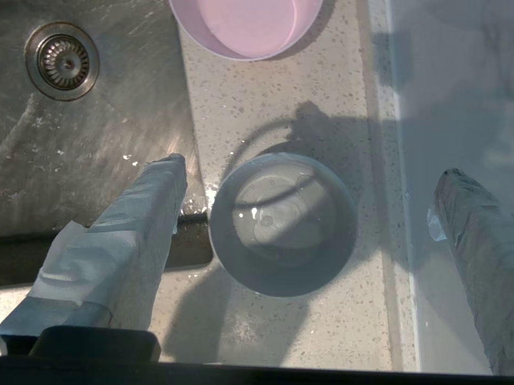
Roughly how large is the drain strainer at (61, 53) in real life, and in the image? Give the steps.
Real span ~ 11.7 cm
Endpoints: (61, 22), (61, 100)
Span in the image = 100 - 22 = 78 px
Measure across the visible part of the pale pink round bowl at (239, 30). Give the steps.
Real span ~ 9.7 cm
Endpoints: (185, 30), (307, 30)
Span in the image = 307 - 185 = 122 px
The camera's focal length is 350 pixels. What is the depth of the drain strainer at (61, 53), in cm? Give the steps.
Depth = focal length * real span / span in the image = 350 * 11.7 / 78 = 52.5 cm
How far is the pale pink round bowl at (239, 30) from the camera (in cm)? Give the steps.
Depth = focal length * real span / span in the image = 350 * 9.7 / 122 = 27.8 cm
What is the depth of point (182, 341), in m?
0.35
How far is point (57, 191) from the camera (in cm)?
56.0
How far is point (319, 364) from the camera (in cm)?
34.0
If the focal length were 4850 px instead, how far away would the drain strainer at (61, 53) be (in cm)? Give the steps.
Depth = focal length * real span / span in the image = 4850 * 11.7 / 78 = 727.5 cm
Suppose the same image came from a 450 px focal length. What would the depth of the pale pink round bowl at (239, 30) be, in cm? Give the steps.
Depth = focal length * real span / span in the image = 450 * 9.7 / 122 = 35.8 cm
